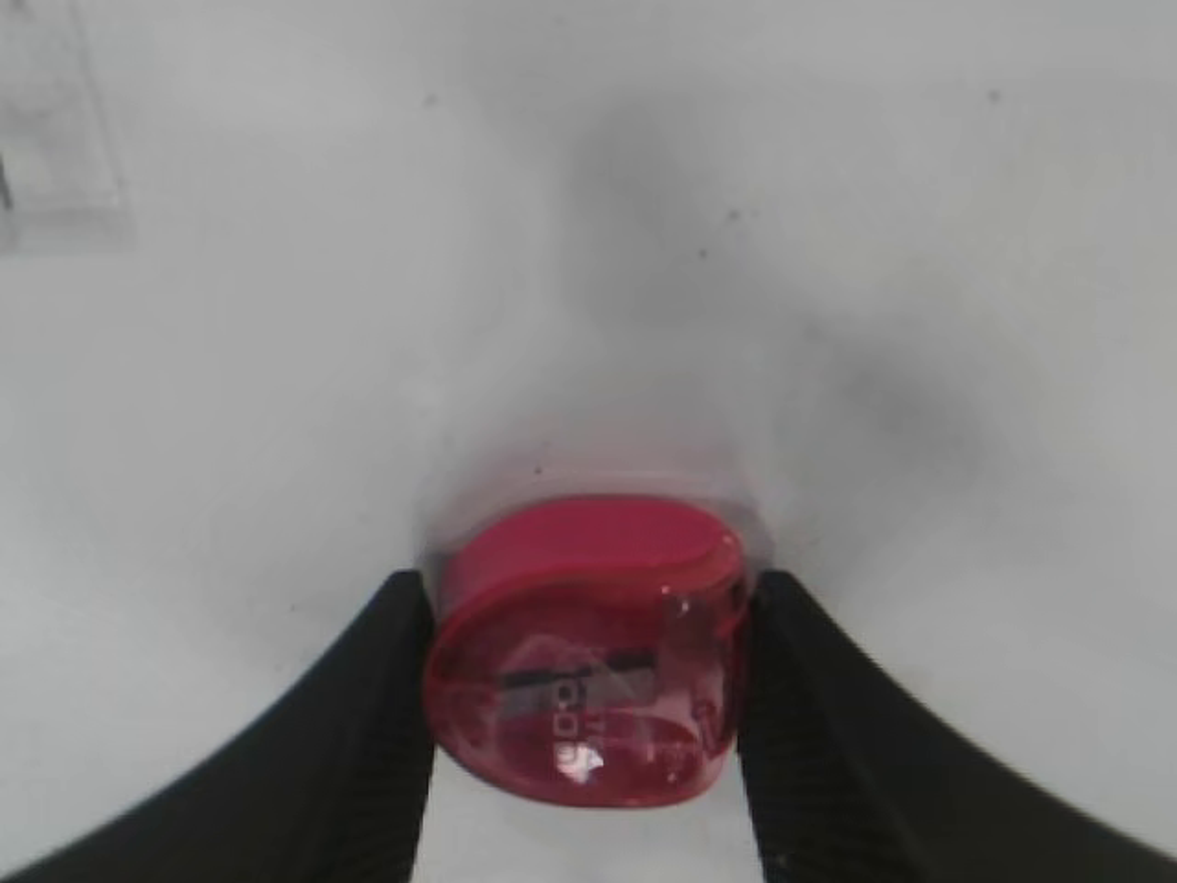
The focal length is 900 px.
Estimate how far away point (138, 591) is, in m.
0.125
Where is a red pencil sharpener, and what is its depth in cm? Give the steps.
Position in the image: (585, 666)
Opposite edges: (434, 642), (743, 658)
Apparent size = √((743 − 434)² + (658 − 642)²) = 309 px
Actual size ≈ 3.7 cm
Depth = focal length × actual size / apparent size = 900 × 3.7 / 309 = 10.8 cm
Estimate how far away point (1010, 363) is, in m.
0.109
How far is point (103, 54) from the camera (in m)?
0.098
